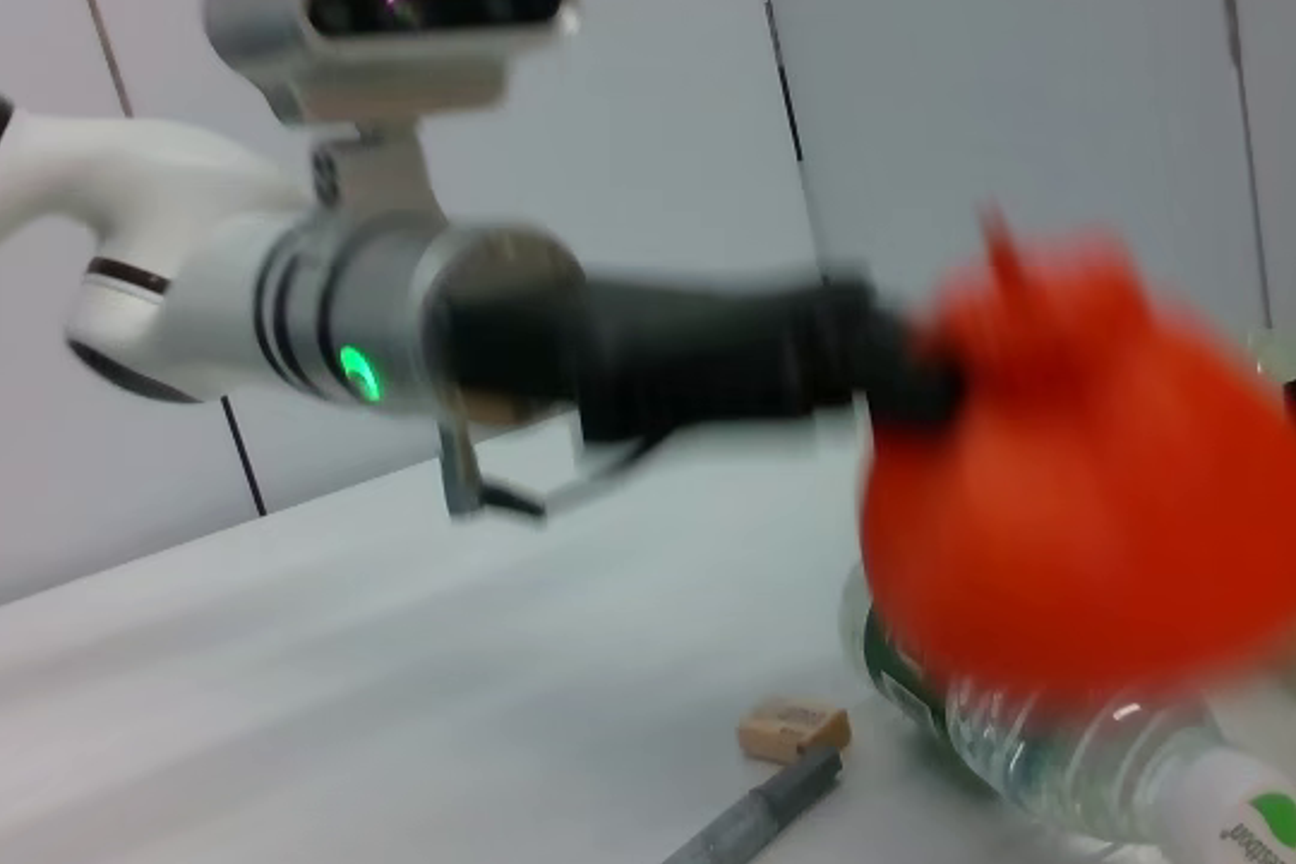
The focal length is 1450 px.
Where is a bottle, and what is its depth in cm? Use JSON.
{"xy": [1086, 764], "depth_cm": 37.7}
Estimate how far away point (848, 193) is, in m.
0.971
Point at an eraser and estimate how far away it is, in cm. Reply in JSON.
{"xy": [795, 728], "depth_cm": 47.4}
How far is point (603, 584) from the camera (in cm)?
66.2
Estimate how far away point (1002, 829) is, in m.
0.421
